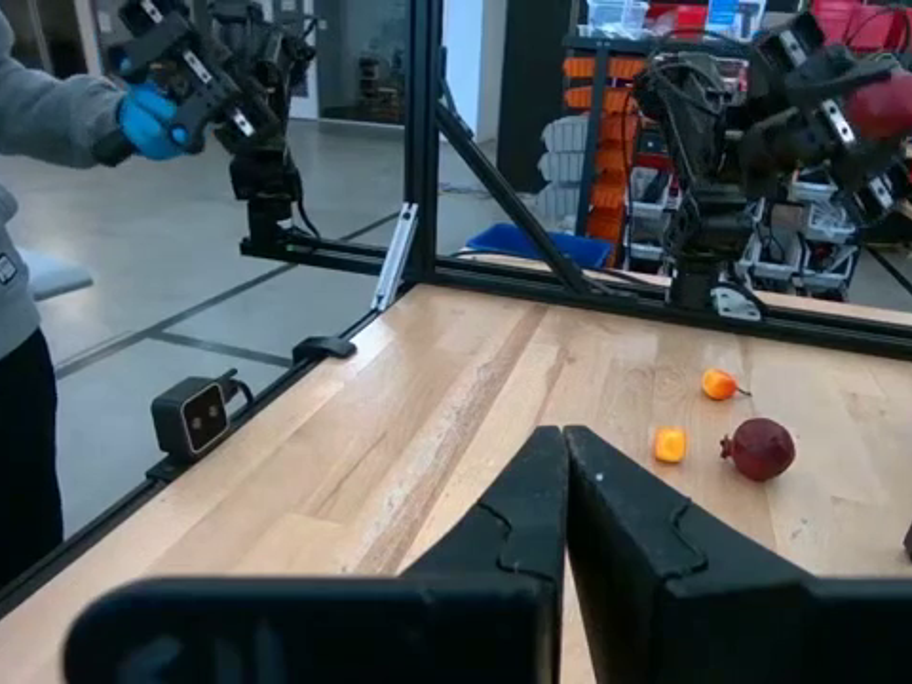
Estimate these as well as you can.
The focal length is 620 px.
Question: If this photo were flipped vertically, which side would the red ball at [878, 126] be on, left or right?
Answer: Right.

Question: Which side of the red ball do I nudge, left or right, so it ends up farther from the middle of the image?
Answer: Left.

